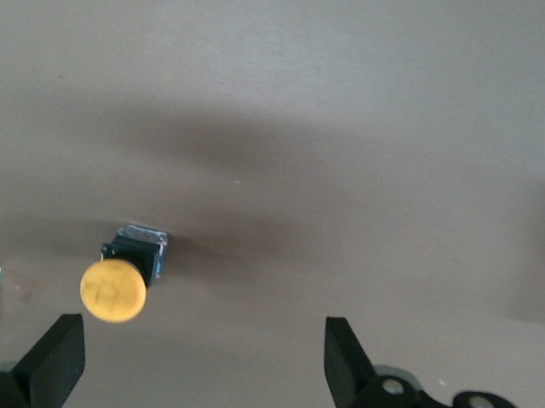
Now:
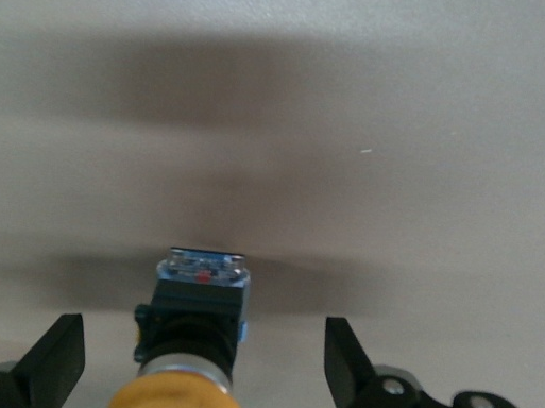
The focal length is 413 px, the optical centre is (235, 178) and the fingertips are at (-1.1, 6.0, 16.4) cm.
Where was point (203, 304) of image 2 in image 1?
[138, 248]
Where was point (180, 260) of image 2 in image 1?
[130, 230]
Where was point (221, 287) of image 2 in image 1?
[149, 243]
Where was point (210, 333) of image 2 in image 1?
[138, 259]
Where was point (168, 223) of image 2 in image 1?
[128, 209]
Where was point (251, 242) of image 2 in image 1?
[172, 225]
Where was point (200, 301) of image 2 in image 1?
[136, 246]
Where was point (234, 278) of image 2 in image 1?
[157, 240]
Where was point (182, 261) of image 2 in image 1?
[132, 230]
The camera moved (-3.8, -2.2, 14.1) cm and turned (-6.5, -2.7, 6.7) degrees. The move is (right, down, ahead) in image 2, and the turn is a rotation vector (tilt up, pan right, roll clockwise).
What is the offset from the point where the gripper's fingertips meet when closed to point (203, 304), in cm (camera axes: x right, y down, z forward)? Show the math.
In image 1: (138, 248)
Lens distortion: small
Without the rotation = (138, 248) rotated by (6.5, 2.7, -6.7) degrees = (165, 210)
Disparity in y = 210 - 304 = -94 px
Pixels from centre = 210 - 178 = 32 px
Depth = (focal length * move down - pixels from centre * move ahead) / disparity = (413 * (-2.2) - 32 * 14.1) / (-94) = (-908.6 - 451.2) / (-94) = -1359.8 / (-94) = 14.5 cm
Right of the camera = (x - centre x) * depth / focal length = (203 - 235) * 14.5 / 413 = -1.1 cm
Down from the camera = (y - centre y) * depth / focal length = (304 - 178) * 14.5 / 413 = 4.4 cm
From the fingertips = (right, down, depth) - fingertips = (-1.1, 4.4, 14.5) - (-1.1, 6.0, 16.4) = (0.0, -1.6, -1.9) cm
Between the fingers? maybe
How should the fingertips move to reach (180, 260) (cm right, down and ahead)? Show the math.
In image 1: (130, 230)
Lens distortion: small
Without the rotation = (130, 230) rotated by (6.5, 2.7, -6.7) degrees = (155, 193)
Disparity in y = 193 - 260 = -67 px
Pixels from centre = 193 - 178 = 15 px
Depth = (focal length * move down - pixels from centre * move ahead) / disparity = (413 * (-2.2) - 15 * 14.1) / (-67) = (-908.6 - 211.5) / (-67) = -1120.1 / (-67) = 16.7 cm
Right of the camera = (x - centre x) * depth / focal length = (180 - 235) * 16.7 / 413 = -2.2 cm
Down from the camera = (y - centre y) * depth / focal length = (260 - 178) * 16.7 / 413 = 3.3 cm
From the fingertips = (right, down, depth) - fingertips = (-2.2, 3.3, 16.7) - (-1.1, 6.0, 16.4) = (-1.1, -2.7, 0.3) cm
Between the fingers? no
